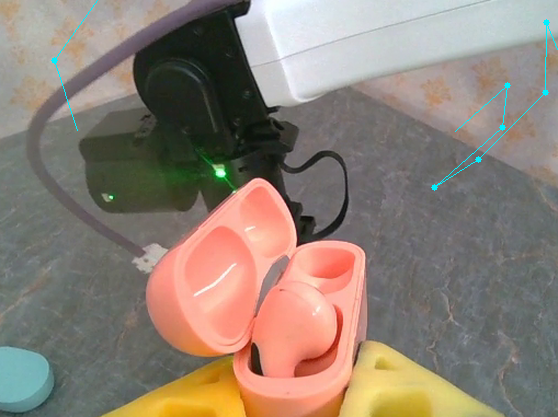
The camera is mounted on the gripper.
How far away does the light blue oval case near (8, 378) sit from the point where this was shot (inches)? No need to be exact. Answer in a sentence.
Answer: The distance between the lens and the light blue oval case near (8, 378) is 13 in.
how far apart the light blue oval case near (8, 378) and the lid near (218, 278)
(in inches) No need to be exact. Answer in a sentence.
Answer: distance from the light blue oval case near (8, 378) to the lid near (218, 278) is roughly 13 in
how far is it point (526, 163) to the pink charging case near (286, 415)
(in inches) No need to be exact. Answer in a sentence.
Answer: As the crow flies, point (526, 163) to the pink charging case near (286, 415) is 29 in.
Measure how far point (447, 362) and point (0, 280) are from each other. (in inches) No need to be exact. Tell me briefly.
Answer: distance from point (447, 362) to point (0, 280) is roughly 17 in
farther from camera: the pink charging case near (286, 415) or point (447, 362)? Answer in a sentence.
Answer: Between the pink charging case near (286, 415) and point (447, 362), the one lying at greater depth is point (447, 362).
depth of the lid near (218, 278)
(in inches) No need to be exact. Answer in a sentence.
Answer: The distance from the camera to the lid near (218, 278) is 3 in.
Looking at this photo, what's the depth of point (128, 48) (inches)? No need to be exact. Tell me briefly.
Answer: The image puts point (128, 48) at a depth of 8 in.
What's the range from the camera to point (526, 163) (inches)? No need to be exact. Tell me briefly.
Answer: The image puts point (526, 163) at a depth of 27 in.
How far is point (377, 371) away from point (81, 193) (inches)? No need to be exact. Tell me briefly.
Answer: Point (377, 371) and point (81, 193) are 20 in apart.
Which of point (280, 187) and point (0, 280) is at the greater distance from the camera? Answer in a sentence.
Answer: Of the two, point (280, 187) and point (0, 280), the farther is point (0, 280).
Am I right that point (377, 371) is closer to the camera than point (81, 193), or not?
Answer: yep
